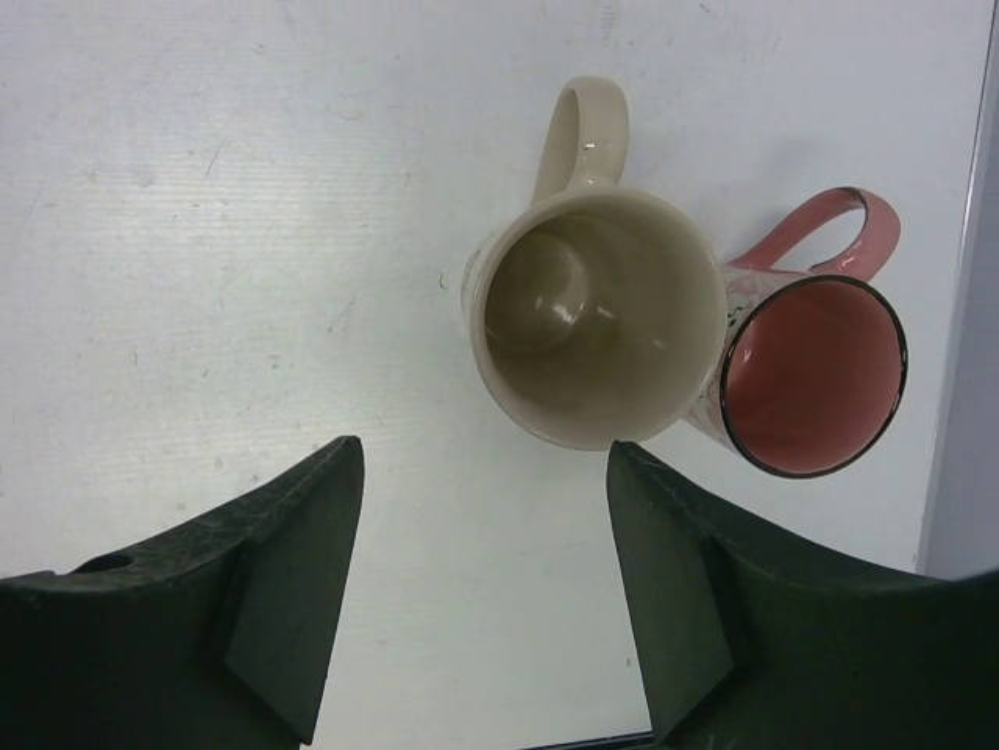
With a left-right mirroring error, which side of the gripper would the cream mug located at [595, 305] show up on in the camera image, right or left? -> left
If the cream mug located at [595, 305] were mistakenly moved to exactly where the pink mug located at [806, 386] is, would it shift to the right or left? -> right
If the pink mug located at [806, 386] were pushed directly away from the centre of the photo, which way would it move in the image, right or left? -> right
